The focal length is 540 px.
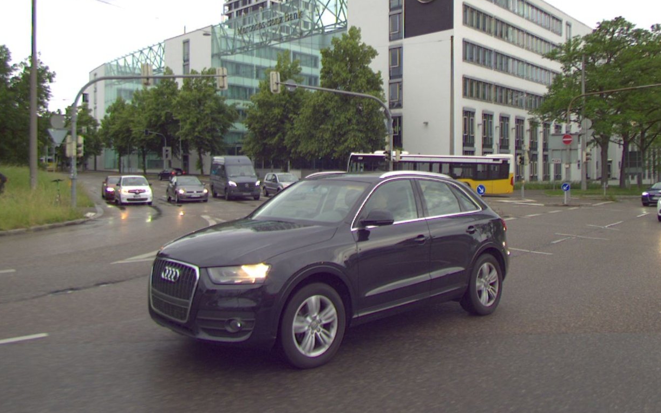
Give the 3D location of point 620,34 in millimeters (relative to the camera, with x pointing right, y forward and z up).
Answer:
(25373, 47525, 14569)

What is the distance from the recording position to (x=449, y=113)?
51.6 meters

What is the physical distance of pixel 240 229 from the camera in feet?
16.1

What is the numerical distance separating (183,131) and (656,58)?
49183 mm

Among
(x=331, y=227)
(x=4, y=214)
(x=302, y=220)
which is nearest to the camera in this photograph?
(x=331, y=227)

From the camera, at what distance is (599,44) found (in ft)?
152

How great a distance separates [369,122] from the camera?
47.3m

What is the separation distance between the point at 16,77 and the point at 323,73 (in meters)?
27.1

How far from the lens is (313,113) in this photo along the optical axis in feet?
162

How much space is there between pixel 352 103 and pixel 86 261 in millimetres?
40349

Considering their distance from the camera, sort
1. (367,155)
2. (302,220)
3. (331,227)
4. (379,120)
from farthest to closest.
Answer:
1. (379,120)
2. (367,155)
3. (302,220)
4. (331,227)

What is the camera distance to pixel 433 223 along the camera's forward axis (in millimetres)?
5583

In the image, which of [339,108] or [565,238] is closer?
[565,238]

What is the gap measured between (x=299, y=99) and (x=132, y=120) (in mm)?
34154

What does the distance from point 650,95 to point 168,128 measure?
56.3 m

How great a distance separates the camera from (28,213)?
52.0 ft

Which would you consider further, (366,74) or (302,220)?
(366,74)

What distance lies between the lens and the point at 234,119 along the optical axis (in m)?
68.2

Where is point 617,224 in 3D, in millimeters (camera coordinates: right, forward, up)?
(8786, 17039, -512)

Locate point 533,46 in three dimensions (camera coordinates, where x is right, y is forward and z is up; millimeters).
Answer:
(24267, 64441, 18473)

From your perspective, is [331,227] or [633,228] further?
[633,228]

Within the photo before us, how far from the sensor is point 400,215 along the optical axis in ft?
16.1

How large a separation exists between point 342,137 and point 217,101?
27.0m
